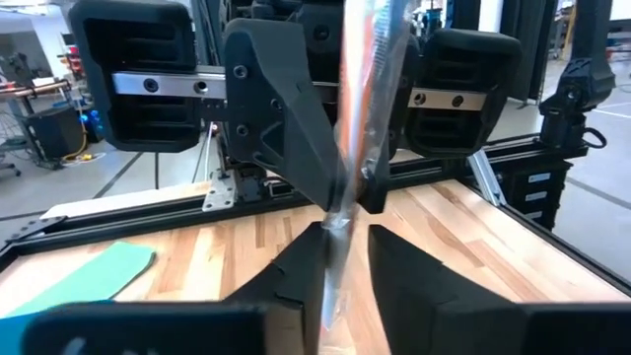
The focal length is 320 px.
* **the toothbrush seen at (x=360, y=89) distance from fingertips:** 5cm.
